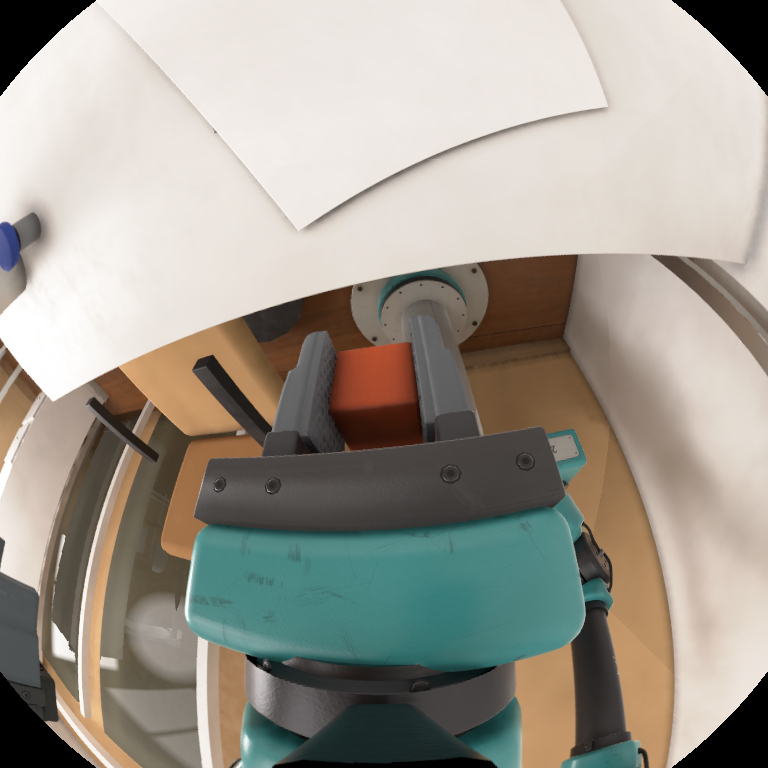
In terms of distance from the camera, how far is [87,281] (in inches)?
7.11

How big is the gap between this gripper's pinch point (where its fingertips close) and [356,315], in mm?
1017

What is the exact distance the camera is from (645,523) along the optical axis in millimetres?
622

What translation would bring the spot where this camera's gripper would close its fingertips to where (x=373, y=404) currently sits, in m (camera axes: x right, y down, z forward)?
(0.000, 0.020, -0.027)

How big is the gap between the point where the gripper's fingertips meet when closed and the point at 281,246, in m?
0.14

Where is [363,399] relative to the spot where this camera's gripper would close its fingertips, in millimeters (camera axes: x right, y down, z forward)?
(-4, 18, -25)

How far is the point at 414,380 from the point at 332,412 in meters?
0.03

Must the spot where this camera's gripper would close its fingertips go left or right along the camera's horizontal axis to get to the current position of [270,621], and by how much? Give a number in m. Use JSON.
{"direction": "left", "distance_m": 0.020}

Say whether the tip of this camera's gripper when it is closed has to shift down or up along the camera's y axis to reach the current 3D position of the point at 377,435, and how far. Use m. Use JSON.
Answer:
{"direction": "down", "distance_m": 0.034}

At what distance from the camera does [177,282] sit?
0.675 ft

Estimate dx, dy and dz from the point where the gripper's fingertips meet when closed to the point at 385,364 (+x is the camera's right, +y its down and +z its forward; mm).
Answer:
(4, 5, -15)

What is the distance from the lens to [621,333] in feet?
2.51

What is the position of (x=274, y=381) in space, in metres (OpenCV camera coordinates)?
(-0.278, -0.006, 0.698)

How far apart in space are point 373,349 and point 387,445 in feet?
0.14

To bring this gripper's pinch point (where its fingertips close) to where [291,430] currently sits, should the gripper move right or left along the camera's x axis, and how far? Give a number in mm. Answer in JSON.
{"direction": "left", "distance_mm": 24}

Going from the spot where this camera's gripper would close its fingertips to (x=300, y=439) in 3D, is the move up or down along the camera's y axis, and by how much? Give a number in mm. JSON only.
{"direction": "down", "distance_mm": 30}

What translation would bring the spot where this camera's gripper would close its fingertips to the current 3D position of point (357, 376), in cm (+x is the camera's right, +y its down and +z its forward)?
(-0.7, 1.0, -1.7)

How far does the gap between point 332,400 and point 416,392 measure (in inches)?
1.24

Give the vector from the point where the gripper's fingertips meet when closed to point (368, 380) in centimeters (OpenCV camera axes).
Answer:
(-0.2, 1.1, -1.9)

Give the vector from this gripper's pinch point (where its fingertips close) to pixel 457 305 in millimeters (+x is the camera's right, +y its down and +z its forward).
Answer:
(263, -264, 843)
